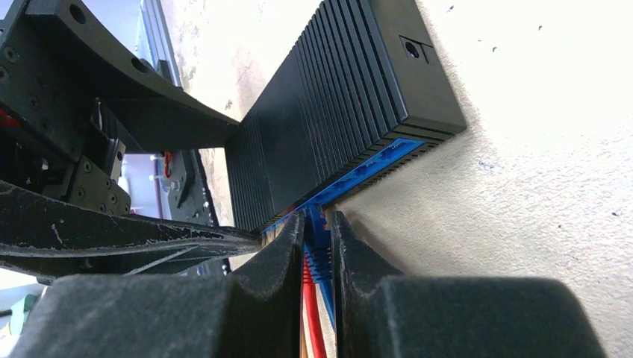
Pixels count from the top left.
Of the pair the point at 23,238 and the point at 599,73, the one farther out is the point at 23,238.
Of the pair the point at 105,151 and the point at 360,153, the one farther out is the point at 105,151.
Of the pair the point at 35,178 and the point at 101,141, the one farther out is the point at 101,141.
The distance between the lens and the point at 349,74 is one hundred fourteen millimetres.
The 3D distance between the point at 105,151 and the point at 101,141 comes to seven millimetres.
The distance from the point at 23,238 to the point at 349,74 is one hundred twenty millimetres.
